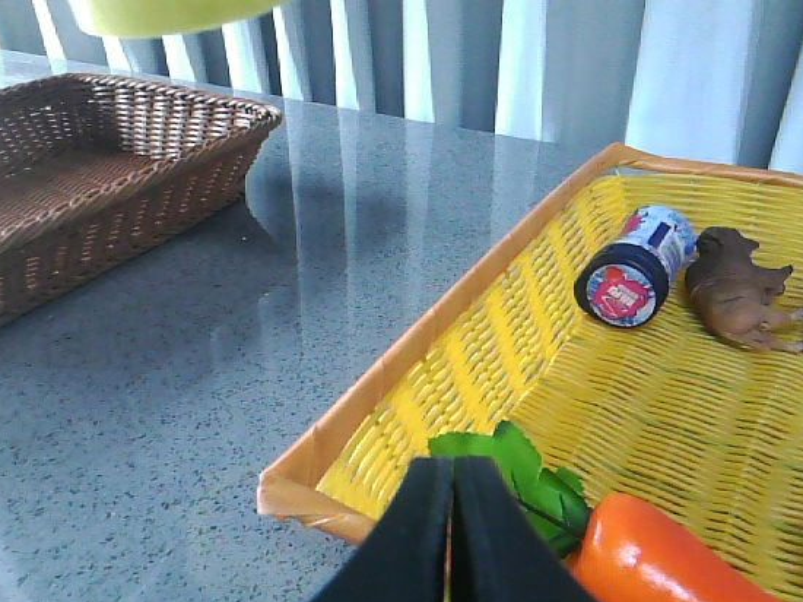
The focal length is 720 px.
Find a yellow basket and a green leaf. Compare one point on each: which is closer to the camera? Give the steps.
Yellow basket: pixel (749, 444), depth ≈ 34.4 cm
Green leaf: pixel (551, 496), depth ≈ 26.5 cm
Compare the depths: 26.5 < 34.4
Answer: green leaf
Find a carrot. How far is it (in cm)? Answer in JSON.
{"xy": [641, 563], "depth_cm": 23.2}
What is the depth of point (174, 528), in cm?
30.8
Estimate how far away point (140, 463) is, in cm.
33.8
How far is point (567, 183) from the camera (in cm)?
43.5
